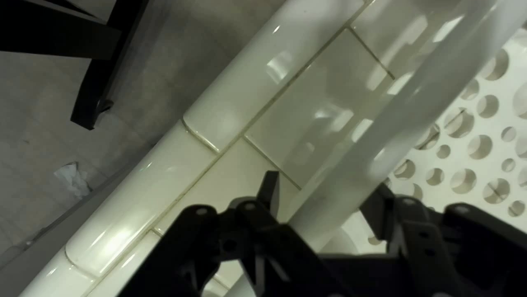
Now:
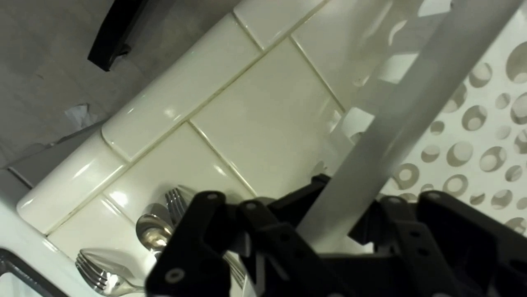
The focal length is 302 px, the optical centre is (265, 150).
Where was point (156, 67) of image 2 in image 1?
[140, 117]
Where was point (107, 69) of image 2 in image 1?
[91, 127]
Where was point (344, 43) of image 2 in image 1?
[299, 135]
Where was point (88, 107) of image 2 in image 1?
[77, 165]
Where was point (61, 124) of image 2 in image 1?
[51, 186]
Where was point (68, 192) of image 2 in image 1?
out of view
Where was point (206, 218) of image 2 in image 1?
on the gripper
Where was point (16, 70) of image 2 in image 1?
[1, 139]
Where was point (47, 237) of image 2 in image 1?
out of view
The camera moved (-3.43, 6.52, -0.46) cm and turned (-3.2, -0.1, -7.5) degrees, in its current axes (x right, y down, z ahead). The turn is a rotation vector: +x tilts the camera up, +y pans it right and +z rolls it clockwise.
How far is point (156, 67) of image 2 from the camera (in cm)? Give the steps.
Same point in image 1: (140, 117)
Lens distortion: small
Corrected for the turn = (140, 117) rotated by (3.2, 0.1, 7.5) degrees = (146, 84)
Shift in y = 84 - 67 = 17 px
Pixels from centre = 84 - 150 = -66 px
Depth = (focal length · move down - pixels from centre · move ahead) / shift = (302 · 6.52 - (-66) · (-0.46)) / 17 = (1969.04 - 30.36) / 17 = 1938.68 / 17 = 114.0 cm
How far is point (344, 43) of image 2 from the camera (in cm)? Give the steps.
Same point in image 1: (299, 135)
Lens distortion: small
Corrected for the turn = (299, 135) rotated by (3.2, 0.1, 7.5) degrees = (302, 123)
Shift in y = 123 - 43 = 80 px
Pixels from centre = 123 - 150 = -27 px
Depth = (focal length · move down - pixels from centre · move ahead) / shift = (302 · 6.52 - (-27) · (-0.46)) / 80 = (1969.04 - 12.42) / 80 = 1956.62 / 80 = 24.5 cm
